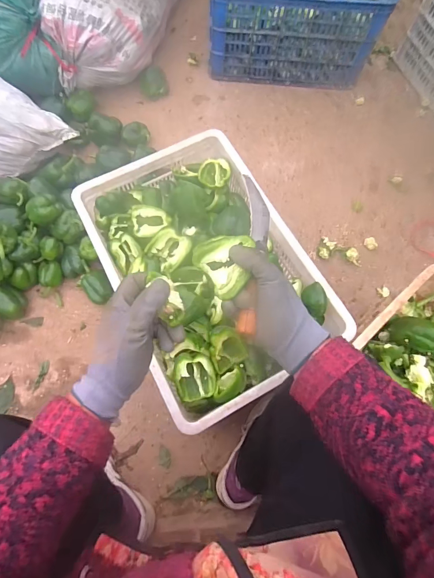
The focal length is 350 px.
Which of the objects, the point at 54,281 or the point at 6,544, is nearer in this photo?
the point at 6,544

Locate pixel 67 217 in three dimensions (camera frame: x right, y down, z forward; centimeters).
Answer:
(-37.6, -18.3, 84.3)

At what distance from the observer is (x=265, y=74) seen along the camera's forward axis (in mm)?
1127

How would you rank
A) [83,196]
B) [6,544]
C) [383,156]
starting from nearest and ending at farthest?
[6,544]
[83,196]
[383,156]

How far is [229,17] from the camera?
0.955 m

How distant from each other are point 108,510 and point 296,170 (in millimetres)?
944

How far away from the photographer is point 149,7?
1005mm

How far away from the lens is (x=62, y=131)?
0.878 meters

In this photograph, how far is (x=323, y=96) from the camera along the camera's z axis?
1150 mm

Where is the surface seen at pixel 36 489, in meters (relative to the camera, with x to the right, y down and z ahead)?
(-0.158, 0.173, 0.311)

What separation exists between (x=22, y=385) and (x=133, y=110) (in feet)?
2.921

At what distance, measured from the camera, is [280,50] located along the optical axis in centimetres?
104.6

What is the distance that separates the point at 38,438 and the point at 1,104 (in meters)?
0.872

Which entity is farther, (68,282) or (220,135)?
(68,282)

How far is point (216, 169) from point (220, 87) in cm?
59.0

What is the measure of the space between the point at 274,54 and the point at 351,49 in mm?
231

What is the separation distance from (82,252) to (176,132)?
1.663 ft

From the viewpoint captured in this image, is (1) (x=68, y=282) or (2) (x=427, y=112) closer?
(1) (x=68, y=282)

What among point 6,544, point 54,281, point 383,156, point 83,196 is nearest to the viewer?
point 6,544

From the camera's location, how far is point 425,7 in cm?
101.2

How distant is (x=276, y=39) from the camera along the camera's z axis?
101.0 cm

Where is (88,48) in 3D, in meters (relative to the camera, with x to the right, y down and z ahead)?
(-0.377, -0.704, 0.946)

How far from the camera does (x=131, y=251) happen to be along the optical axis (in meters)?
0.688
